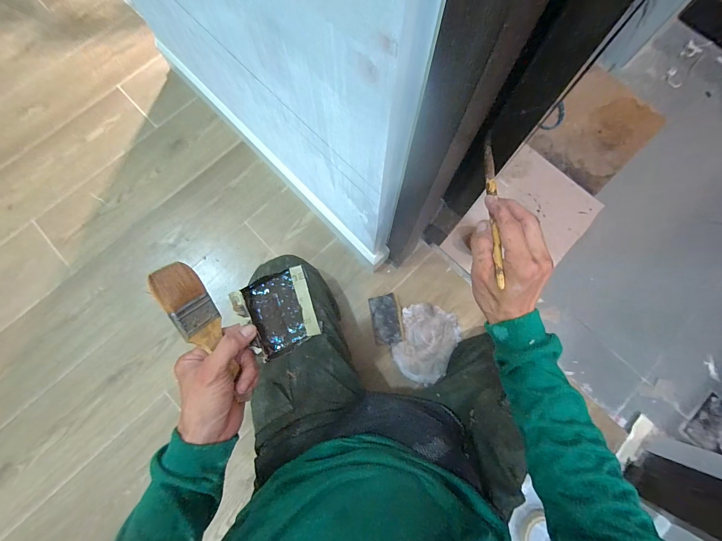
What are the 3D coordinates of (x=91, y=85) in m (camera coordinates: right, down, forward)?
(-0.812, -0.556, 0.937)

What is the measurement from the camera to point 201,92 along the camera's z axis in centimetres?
85.5

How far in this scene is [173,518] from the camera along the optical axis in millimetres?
287

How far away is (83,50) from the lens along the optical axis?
0.95m

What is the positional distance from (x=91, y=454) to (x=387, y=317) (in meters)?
0.76

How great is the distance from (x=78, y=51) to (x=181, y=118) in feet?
1.32

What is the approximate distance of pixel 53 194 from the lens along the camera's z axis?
0.84m

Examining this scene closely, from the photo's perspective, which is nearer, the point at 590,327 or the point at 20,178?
the point at 590,327

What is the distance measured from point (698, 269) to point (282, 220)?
1.10 meters

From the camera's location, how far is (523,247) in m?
0.31

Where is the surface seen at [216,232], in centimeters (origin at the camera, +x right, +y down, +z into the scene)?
(-38.5, -10.0, 82.6)

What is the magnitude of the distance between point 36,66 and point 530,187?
1482 millimetres

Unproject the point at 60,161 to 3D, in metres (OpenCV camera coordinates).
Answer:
(-0.837, -0.304, 0.868)

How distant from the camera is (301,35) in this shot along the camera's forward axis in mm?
306

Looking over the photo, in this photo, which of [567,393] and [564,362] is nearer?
[567,393]

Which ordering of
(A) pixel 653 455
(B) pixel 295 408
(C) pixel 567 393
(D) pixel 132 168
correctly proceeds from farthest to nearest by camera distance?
(D) pixel 132 168 → (A) pixel 653 455 → (B) pixel 295 408 → (C) pixel 567 393

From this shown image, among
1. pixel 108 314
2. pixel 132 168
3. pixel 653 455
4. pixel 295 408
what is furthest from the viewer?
pixel 132 168

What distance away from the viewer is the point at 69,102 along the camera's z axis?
0.91 metres

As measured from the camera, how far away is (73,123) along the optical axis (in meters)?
0.90

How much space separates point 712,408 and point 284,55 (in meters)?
1.15

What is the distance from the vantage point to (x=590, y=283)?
790 mm

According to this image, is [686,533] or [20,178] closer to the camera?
[686,533]

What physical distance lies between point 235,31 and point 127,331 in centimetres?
72.0
